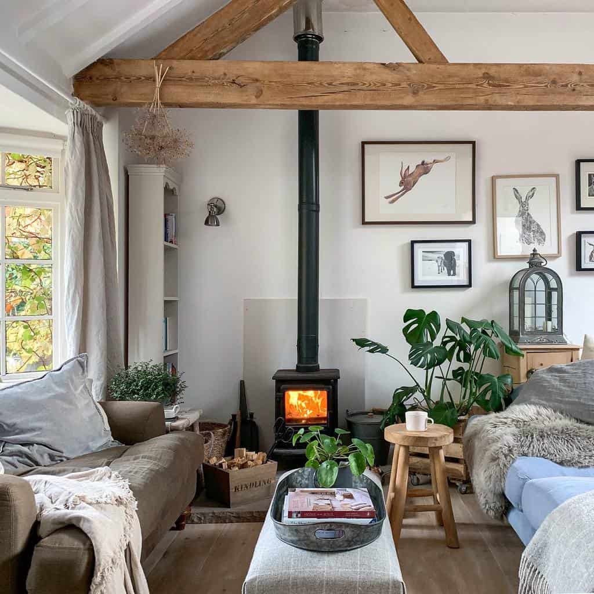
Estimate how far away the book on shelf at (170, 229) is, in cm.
423.8
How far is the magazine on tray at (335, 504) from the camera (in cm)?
201.0
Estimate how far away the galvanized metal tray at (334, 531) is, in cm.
182.0
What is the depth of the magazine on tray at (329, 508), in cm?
188.0
